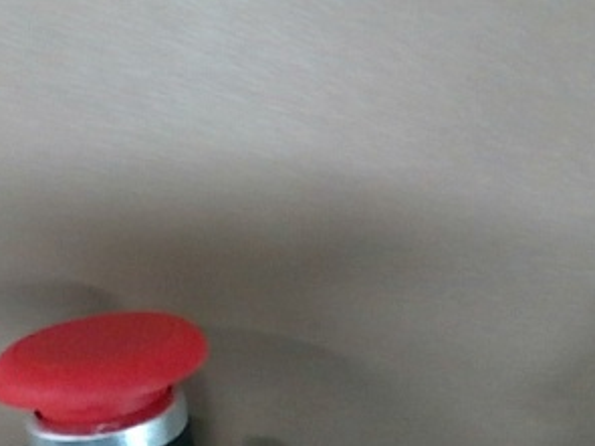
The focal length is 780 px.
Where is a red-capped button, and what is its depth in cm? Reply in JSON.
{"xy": [105, 372], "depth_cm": 13.1}
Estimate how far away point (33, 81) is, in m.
0.16
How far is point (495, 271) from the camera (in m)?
0.16
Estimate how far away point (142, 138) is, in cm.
16.2
